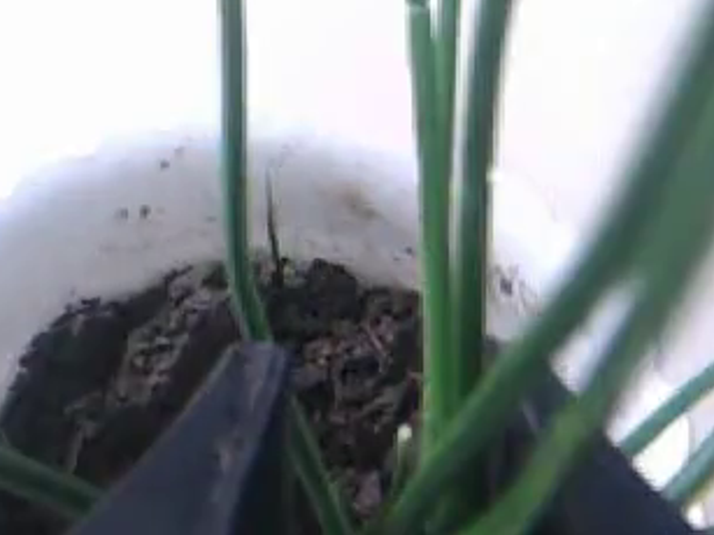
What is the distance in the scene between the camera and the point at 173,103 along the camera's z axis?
1.009 ft

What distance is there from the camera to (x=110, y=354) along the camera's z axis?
202 millimetres

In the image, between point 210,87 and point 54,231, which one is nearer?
point 54,231

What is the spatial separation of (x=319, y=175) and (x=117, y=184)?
0.034 metres

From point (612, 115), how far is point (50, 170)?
16.1 centimetres

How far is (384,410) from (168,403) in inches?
1.46

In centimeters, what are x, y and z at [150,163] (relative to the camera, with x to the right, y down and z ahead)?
(-3.5, -1.8, 19.4)

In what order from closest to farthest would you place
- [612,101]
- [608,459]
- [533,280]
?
[608,459], [533,280], [612,101]

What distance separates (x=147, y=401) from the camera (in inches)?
7.80

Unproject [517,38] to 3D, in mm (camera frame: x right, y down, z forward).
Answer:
(45, -64, 313)

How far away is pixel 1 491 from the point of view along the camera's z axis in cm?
19.6

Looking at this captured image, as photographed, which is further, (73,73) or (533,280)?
(73,73)

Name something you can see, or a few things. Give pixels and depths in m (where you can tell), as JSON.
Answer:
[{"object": "soil", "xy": [136, 366], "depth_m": 0.199}, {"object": "green stems", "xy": [426, 77]}]

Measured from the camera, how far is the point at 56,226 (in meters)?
0.194

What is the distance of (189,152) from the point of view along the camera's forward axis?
0.640ft

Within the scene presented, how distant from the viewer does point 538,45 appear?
1.023 feet

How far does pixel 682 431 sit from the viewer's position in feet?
0.535

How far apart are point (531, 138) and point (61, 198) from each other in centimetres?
14.2
